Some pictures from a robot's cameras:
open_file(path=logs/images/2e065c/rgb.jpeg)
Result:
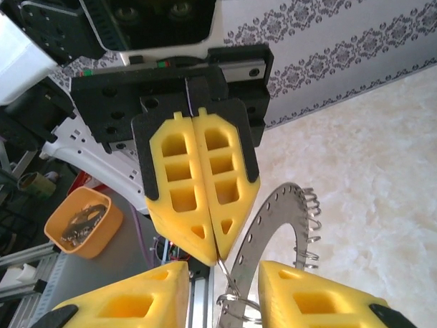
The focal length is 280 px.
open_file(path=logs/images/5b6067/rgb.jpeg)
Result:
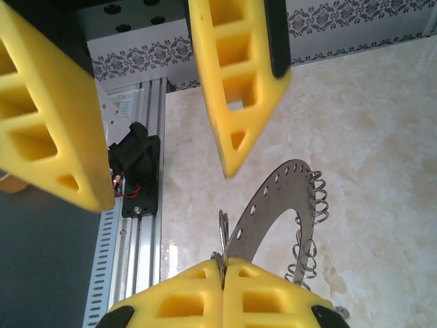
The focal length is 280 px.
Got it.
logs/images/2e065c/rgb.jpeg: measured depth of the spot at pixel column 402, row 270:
38.1 centimetres
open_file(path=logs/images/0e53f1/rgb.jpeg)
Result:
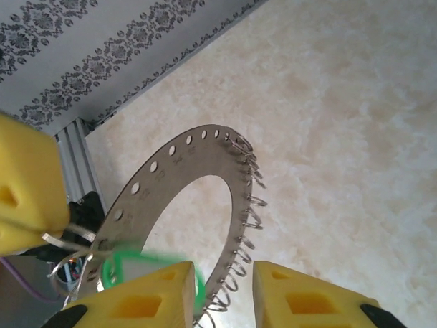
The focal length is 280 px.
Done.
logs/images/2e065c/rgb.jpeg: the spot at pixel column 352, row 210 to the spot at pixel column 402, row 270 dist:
11.7 centimetres
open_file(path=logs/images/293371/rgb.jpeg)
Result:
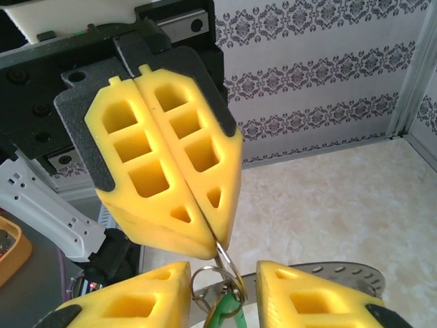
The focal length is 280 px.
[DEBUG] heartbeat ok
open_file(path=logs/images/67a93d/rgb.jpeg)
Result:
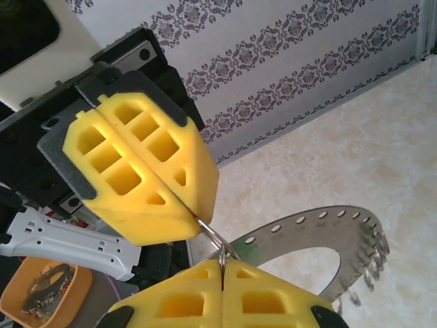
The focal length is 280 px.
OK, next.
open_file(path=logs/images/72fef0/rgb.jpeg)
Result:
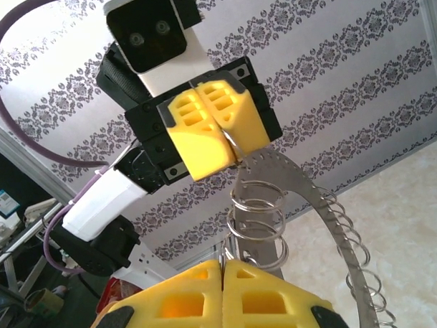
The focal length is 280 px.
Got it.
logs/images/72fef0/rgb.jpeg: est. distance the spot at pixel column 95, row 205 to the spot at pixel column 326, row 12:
62.4 centimetres
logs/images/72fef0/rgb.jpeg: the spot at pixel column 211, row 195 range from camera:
83.9 centimetres
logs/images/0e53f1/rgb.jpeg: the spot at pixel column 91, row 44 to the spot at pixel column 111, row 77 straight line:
9.2 centimetres
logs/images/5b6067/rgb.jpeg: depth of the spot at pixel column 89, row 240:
54.2 centimetres
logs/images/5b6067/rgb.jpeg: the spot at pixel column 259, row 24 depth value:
8.0 centimetres
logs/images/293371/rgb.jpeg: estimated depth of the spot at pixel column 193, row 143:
9.4 centimetres
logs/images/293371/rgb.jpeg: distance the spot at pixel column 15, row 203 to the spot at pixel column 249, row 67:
51.2 centimetres
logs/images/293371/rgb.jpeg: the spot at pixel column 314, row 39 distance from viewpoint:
61.6 centimetres
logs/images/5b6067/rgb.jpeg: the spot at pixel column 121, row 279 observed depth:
48.5 centimetres
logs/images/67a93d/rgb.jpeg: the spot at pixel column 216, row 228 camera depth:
63.7 centimetres
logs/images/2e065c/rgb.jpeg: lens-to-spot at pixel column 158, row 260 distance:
60.8 centimetres
